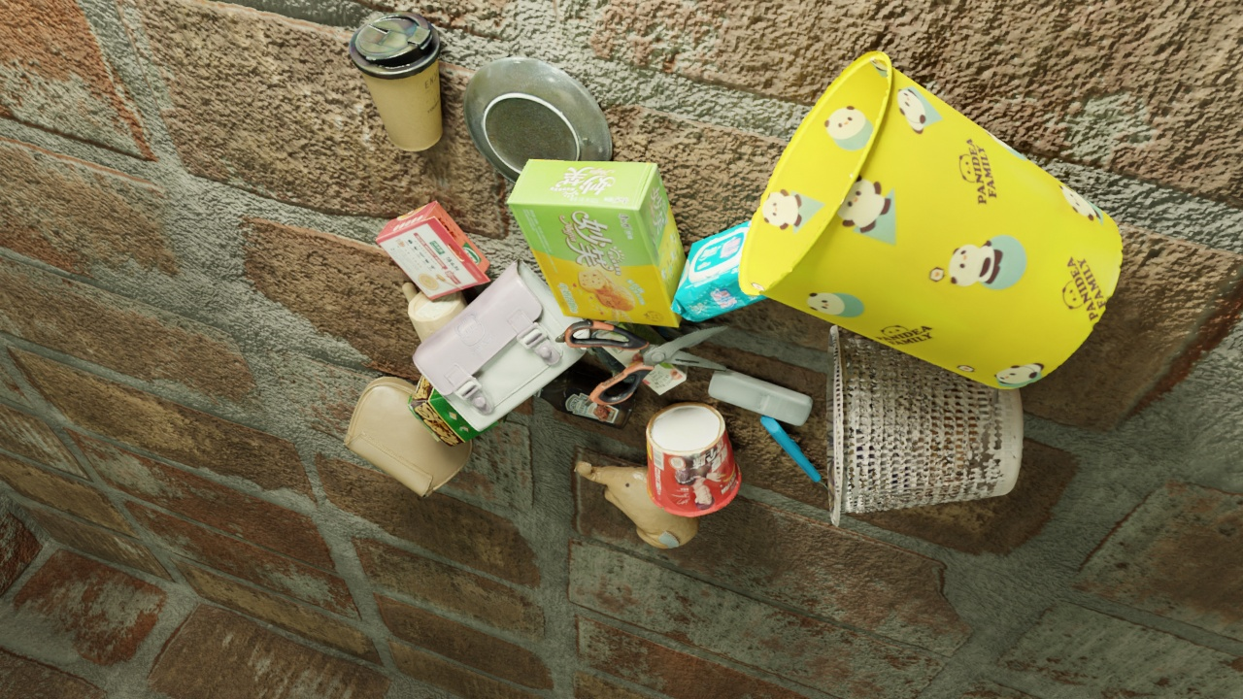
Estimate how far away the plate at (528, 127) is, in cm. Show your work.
Opposite edges: (463, 117), (605, 117)
Real span across the view ≈ 15.6 cm
Span in the image = 605 - 463 = 142 px
Focal length ≈ 890 px
Depth = focal length × real span / span in the image = 890 × 15.6 / 142 = 97.8 cm
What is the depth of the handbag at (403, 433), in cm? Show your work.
Opposite edges: (358, 400), (462, 468)
Real span across the view ≈ 20.7 cm
Span in the image = √((462 - 358)² + (468 - 400)²) = 124 px
Depth = focal length × real span / span in the image = 890 × 20.7 / 124 = 148.6 cm
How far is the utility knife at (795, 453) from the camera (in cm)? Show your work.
Opposite edges: (764, 415), (822, 484)
Real span across the view ≈ 12.7 cm
Span in the image = √((822 - 764)² + (484 - 415)²) = 90 px
Depth = focal length × real span / span in the image = 890 × 12.7 / 90 = 125.6 cm
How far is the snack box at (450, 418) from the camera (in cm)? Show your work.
Opposite edges: (420, 379), (492, 427)
Real span across the view ≈ 13.3 cm
Span in the image = √((492 - 420)² + (427 - 379)²) = 87 px
Depth = focal length × real span / span in the image = 890 × 13.3 / 87 = 136.1 cm
